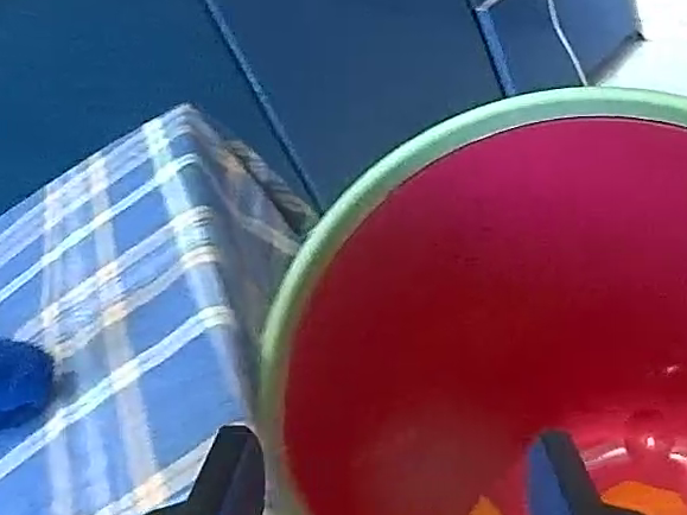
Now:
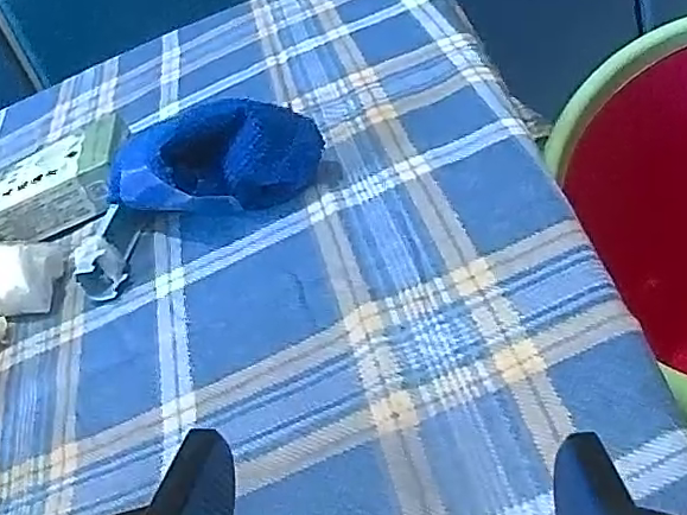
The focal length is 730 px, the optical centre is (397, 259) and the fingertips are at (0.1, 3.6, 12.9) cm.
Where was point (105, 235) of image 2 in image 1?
out of view
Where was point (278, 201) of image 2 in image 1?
[26, 419]
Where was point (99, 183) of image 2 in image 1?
out of view
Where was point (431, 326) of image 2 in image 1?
out of view
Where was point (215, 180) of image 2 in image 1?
out of view
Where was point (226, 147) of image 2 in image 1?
out of view
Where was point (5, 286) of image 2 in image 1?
out of view
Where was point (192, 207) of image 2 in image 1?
out of view
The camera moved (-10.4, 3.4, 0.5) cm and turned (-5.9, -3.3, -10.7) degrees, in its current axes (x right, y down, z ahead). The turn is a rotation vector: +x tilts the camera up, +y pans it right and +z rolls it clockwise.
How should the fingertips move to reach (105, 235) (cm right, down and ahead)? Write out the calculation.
In image 1: out of view, so can't triangulate
Depth ~ 28.7 cm
Right of the camera ~ -12.2 cm
Down from the camera ~ -1.0 cm
Offset = (right, down, depth) - fingertips = (-12.2, -1.0, 28.7) - (0.1, 3.6, 12.9) = (-12.3, -4.6, 15.8) cm
Is that point where the fingertips would close? no
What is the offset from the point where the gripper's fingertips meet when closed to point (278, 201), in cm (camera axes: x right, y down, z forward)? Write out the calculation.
In image 1: (26, 419)
Lens distortion: too large to triangulate
Depth ~ 29.4 cm
Right of the camera = (x - centre x) * depth / focal length = (278 - 397) * 29.4 / 730 = -4.8 cm
Down from the camera = (y - centre y) * depth / focal length = (201 - 259) * 29.4 / 730 = -2.3 cm
Offset = (right, down, depth) - fingertips = (-4.8, -2.3, 29.4) - (0.1, 3.6, 12.9) = (-4.9, -5.9, 16.5) cm
Is that point where the fingertips would close? no
